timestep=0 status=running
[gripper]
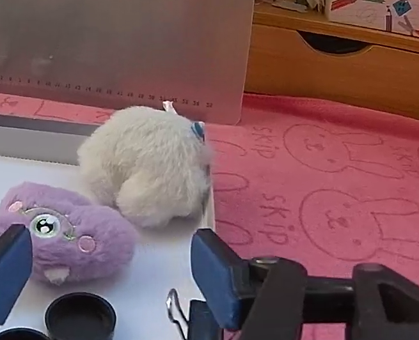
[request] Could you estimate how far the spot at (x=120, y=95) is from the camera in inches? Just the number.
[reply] 16.8
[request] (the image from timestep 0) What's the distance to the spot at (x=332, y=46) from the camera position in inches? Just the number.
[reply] 17.5
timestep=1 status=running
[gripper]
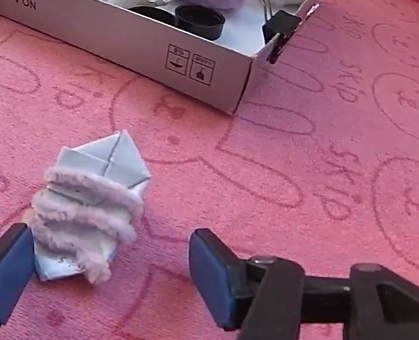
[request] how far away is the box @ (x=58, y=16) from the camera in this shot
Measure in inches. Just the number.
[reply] 9.9
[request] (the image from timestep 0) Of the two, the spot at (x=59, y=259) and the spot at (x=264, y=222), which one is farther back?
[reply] spot at (x=264, y=222)
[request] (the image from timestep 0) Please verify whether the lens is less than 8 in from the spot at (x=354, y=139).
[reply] No.
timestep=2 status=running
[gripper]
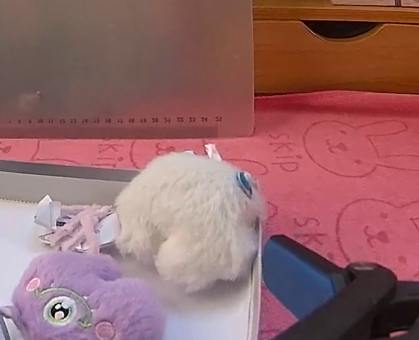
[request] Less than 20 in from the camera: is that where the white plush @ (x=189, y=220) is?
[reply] Yes.
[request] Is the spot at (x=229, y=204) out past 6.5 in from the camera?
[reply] Yes.
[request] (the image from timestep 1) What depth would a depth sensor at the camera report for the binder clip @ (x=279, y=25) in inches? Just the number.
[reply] 10.1
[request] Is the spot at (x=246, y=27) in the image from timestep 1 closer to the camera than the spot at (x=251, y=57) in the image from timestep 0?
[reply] Yes.
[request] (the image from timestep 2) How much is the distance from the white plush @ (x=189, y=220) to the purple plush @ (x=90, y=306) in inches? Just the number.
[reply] 2.6
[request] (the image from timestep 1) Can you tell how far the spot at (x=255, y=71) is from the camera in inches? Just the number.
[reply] 9.2
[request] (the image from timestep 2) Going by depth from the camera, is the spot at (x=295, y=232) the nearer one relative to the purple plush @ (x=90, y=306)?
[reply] No.
